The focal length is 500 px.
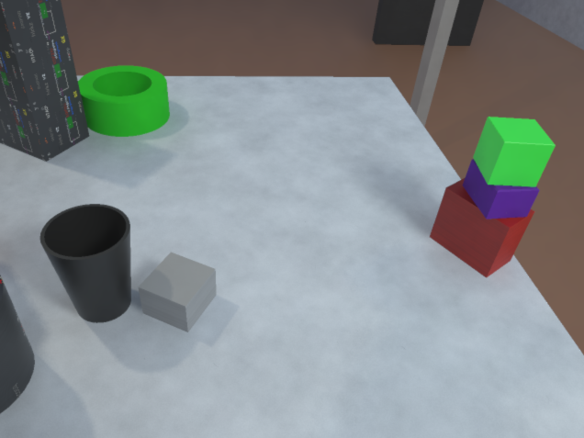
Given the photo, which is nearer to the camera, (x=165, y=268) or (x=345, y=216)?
(x=165, y=268)

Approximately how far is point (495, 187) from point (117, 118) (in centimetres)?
46.1

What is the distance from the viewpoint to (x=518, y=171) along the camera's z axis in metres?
0.444

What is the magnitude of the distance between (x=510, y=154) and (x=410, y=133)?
11.74 inches

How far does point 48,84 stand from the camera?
1.863 feet

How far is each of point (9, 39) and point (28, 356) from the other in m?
0.328

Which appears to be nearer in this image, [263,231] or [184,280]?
[184,280]

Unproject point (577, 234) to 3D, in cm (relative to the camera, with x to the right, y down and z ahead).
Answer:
(109.5, 6.0, 192.1)

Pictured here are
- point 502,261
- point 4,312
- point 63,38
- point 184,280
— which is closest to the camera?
point 4,312

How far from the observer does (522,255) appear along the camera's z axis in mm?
1804

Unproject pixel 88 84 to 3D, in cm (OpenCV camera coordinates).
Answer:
(-26.9, -17.9, 66.3)

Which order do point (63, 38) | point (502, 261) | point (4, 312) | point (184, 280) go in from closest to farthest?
1. point (4, 312)
2. point (184, 280)
3. point (502, 261)
4. point (63, 38)

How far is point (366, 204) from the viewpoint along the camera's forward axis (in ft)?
1.923

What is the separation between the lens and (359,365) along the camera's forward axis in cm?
41.6

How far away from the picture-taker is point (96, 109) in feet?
2.091

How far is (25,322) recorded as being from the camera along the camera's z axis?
16.70 inches

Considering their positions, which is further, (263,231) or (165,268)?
(263,231)

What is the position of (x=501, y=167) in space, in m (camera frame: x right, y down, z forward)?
(0.185, -0.045, 0.442)

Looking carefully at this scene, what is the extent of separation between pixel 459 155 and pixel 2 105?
6.750 ft

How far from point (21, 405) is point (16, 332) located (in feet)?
0.191

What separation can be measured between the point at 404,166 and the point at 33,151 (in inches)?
18.16

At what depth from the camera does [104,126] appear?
25.62 inches

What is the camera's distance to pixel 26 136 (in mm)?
592
